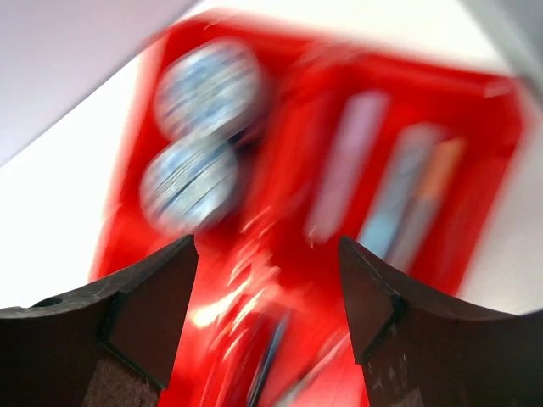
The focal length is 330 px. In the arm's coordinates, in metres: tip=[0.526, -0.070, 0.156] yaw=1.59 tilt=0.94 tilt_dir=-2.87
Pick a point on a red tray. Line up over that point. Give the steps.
Red tray: pixel (501, 128)
Where the gripper would land: (321, 229)
Gap right in the picture ≈ 0.110 m
Gap up in the picture ≈ 0.060 m
Picture right, in the arm's axes = (cos(yaw), sin(yaw)) = (cos(1.59), sin(1.59)) = (-0.019, 1.000)
Picture up, in the arm's axes = (-sin(yaw), cos(yaw)) = (-1.000, -0.019)
Move = gap right * picture right + gap up * picture up = 0.110 * (-0.019, 1.000) + 0.060 * (-1.000, -0.019) = (-0.062, 0.109) m
Goal = tip + move = (0.526, -0.070) + (-0.062, 0.109) = (0.464, 0.039) m
Distance to move = sqrt((-0.062)^2 + 0.109^2) = 0.125 m
Lined up before the move (within 0.02 m)? 0.125 >= 0.02, so no
